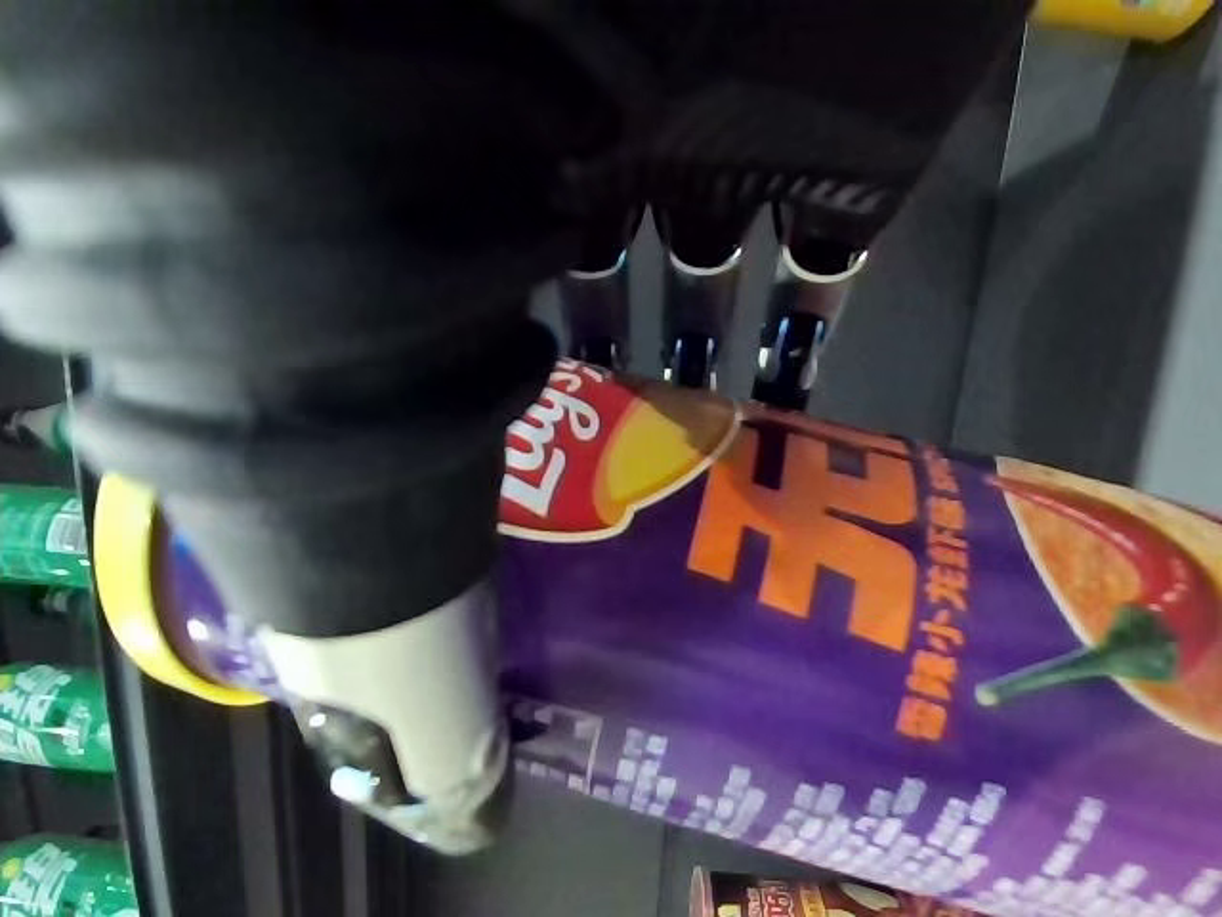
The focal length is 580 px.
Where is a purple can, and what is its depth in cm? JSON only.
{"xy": [858, 631], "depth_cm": 9.2}
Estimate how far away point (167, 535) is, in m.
0.101
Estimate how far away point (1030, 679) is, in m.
0.090
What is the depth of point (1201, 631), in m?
0.091
